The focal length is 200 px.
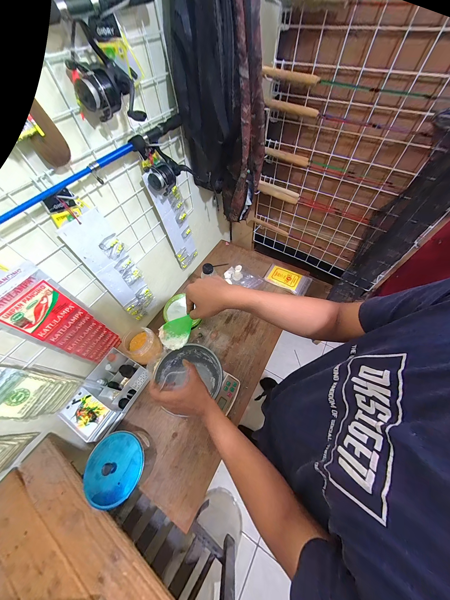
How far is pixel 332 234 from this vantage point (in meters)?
0.792

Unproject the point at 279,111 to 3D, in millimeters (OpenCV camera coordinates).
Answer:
(162, -566, 592)

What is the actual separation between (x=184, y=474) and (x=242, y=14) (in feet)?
3.695

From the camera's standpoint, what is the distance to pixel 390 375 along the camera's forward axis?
9.19 inches

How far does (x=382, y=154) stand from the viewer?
0.535m

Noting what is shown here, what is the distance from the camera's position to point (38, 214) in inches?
14.62

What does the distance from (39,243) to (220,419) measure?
0.524 meters

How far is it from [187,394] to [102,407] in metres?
0.338

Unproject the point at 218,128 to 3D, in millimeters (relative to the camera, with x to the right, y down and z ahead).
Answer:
(-16, -419, 481)

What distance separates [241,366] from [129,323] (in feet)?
1.417

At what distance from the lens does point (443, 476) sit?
152 millimetres

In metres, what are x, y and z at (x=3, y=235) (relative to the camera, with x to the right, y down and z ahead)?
(-0.387, -0.112, 0.344)

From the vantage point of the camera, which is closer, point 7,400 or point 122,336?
point 7,400

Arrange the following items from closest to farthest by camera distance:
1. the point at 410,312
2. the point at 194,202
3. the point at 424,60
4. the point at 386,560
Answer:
1. the point at 386,560
2. the point at 410,312
3. the point at 424,60
4. the point at 194,202

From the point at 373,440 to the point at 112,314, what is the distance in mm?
684

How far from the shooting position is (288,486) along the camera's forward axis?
347 mm

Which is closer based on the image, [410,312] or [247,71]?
[410,312]

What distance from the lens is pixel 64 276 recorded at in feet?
1.523

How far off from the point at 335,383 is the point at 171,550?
0.984 metres

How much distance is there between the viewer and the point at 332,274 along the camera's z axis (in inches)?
36.25

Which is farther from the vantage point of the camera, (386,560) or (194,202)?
(194,202)

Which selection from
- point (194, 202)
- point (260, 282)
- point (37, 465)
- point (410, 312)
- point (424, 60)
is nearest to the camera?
point (410, 312)

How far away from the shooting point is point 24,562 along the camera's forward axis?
1.421 feet
